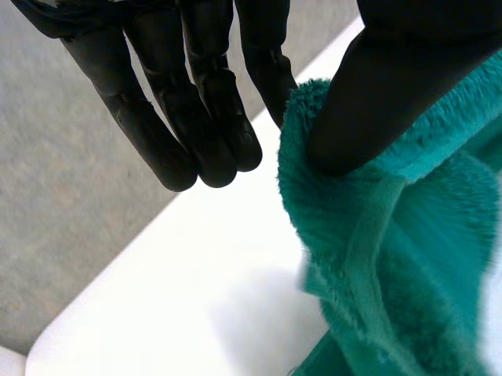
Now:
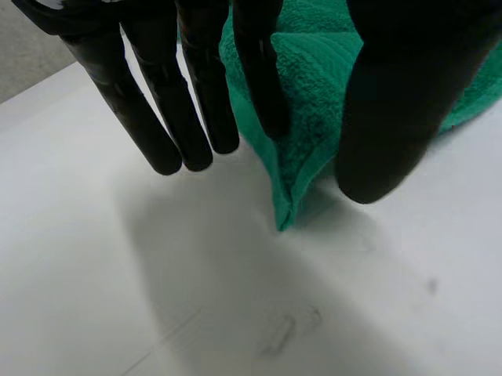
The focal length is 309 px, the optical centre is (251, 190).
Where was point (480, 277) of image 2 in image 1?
out of view
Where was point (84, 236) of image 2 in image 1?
out of view
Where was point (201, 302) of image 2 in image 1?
out of view
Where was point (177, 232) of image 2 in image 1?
out of view
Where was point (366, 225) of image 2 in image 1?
out of view
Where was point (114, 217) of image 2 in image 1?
out of view
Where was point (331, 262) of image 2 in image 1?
out of view
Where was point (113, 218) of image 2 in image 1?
out of view
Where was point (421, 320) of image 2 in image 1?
out of view
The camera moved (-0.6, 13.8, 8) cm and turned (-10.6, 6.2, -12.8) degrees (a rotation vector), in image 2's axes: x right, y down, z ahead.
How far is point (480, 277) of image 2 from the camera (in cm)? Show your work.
In image 1: out of view, so can't triangulate
Depth by eye ≈ 16.5 cm
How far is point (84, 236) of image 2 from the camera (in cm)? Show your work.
In image 1: out of view, so can't triangulate
Depth by eye ≈ 25.1 cm
